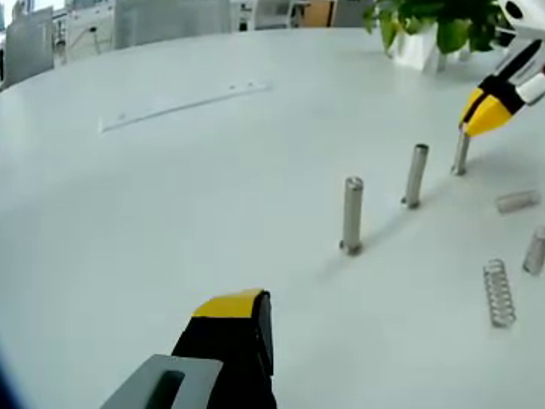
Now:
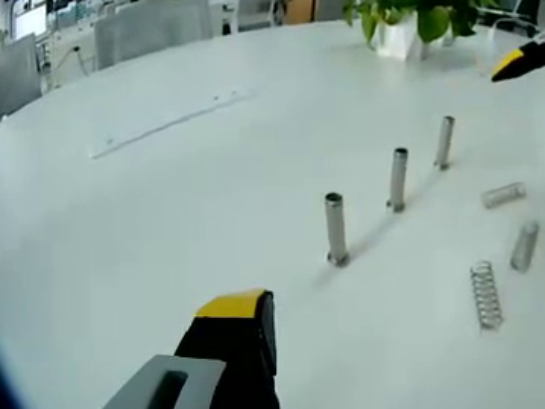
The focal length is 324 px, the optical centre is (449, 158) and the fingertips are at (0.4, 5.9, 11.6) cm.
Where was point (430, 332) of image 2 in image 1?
[441, 327]
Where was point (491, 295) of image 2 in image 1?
[503, 294]
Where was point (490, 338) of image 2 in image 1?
[500, 337]
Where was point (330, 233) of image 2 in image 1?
[345, 219]
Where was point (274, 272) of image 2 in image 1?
[282, 257]
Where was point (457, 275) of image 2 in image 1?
[470, 275]
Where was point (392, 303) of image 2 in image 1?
[403, 296]
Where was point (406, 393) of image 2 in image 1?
[413, 387]
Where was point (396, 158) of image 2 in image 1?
[416, 153]
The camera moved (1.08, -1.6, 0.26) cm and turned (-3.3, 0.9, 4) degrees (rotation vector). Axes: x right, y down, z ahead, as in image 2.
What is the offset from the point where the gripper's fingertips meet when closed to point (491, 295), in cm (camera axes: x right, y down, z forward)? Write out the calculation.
In image 1: (503, 294)
Lens distortion: small
With the camera's turn undone = (503, 294) rotated by (3.3, -0.9, -4) degrees = (505, 268)
Parallax in y = 268 - 295 = -27 px
Pixels from centre = 268 - 158 = 110 px
Depth = (focal length * move down - pixels from centre * move ahead) / parallax = (324 * (-1.6) - 110 * 0.26) / (-27) = (-518.4 - 28.6) / (-27) = -547 / (-27) = 20.3 cm
Right of the camera: about 2.8 cm
Down from the camera: about 9.2 cm
Offset = (right, down, depth) - fingertips = (2.8, 9.2, 20.3) - (0.4, 5.9, 11.6) = (2.4, 3.3, 8.7) cm
Between the fingers? no
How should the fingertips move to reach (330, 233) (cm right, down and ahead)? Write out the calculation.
In image 1: (345, 219)
Lens distortion: small
With the camera's turn undone = (345, 219) rotated by (3.3, -0.9, -4) degrees = (344, 207)
Parallax in y = 207 - 233 = -26 px
Pixels from centre = 207 - 158 = 49 px
Depth = (focal length * move down - pixels from centre * move ahead) / parallax = (324 * (-1.6) - 49 * 0.26) / (-26) = (-518.4 - 12.74) / (-26) = -531.14 / (-26) = 20.4 cm
Right of the camera: about -8.1 cm
Down from the camera: about 5.0 cm
Offset = (right, down, depth) - fingertips = (-8.1, 5.0, 20.4) - (0.4, 5.9, 11.6) = (-8.5, -0.9, 8.8) cm
Between the fingers? no
